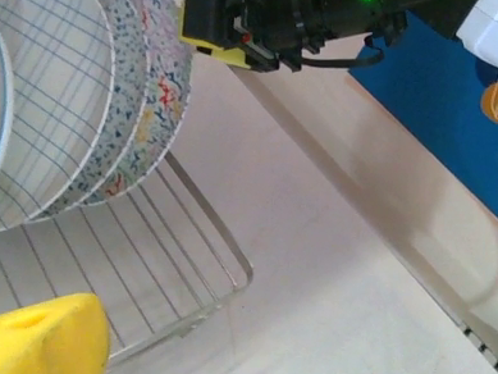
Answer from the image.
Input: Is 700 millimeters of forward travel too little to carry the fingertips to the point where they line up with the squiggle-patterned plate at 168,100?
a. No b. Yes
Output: a
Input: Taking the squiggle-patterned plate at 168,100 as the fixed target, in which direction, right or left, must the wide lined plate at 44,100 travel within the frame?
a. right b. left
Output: a
